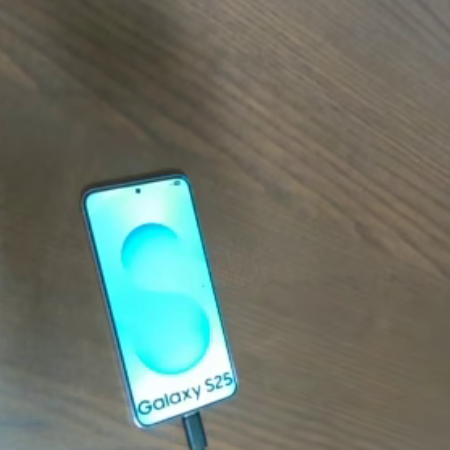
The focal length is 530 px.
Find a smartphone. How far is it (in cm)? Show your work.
Location: (139, 212)
Endpoints: (133, 181), (188, 412)
Span in pixels = √((188 - 133)² + (412 - 181)²) = 237 px
Actual span ≈ 14.5 cm
Depth = focal length × actual span / span in pixels = 530 × 14.5 / 237 = 32.4 cm
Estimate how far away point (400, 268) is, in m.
0.416
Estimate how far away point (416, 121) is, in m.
0.434
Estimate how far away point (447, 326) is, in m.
0.435
